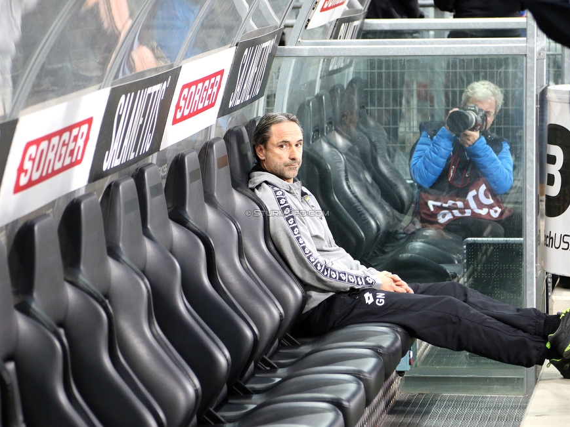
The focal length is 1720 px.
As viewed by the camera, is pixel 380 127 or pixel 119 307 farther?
pixel 380 127

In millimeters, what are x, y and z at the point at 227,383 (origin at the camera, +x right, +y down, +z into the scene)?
(-179, 531, 5360)

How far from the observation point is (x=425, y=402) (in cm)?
726

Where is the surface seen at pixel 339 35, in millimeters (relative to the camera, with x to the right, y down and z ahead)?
(307, -1013, 9726)

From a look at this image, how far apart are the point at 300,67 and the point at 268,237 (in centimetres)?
145

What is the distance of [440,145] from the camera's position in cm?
708

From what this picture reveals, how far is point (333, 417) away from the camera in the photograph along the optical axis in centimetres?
461

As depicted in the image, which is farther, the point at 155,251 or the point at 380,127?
the point at 380,127

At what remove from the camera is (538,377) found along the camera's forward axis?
7330mm

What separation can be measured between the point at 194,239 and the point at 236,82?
1421 millimetres

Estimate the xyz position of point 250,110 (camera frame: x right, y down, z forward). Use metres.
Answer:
(-0.15, -0.44, 7.38)

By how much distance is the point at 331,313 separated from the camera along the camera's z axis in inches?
249

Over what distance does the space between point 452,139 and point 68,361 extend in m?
3.50

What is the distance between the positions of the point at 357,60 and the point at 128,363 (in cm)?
307

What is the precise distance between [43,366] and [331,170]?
390 cm

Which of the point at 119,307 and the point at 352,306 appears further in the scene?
the point at 352,306

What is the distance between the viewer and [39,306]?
3774 mm

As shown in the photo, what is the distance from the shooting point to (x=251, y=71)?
688cm

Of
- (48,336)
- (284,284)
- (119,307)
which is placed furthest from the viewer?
(284,284)

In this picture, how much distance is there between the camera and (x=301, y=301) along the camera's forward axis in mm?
6047

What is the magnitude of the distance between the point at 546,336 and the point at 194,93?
160 centimetres

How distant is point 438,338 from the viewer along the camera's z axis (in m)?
6.19

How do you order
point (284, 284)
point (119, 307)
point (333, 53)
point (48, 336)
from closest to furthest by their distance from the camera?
point (48, 336) < point (119, 307) < point (284, 284) < point (333, 53)
